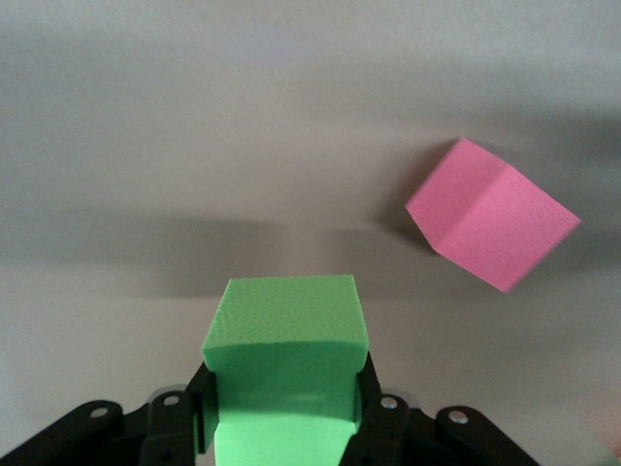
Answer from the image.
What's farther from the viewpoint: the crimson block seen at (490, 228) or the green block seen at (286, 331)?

the crimson block

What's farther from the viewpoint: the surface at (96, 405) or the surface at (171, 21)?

the surface at (171, 21)

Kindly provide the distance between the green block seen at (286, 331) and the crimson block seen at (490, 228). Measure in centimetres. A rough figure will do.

13cm

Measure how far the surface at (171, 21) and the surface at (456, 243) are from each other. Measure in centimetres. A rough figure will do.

20cm

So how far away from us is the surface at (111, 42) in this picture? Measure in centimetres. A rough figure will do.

21cm

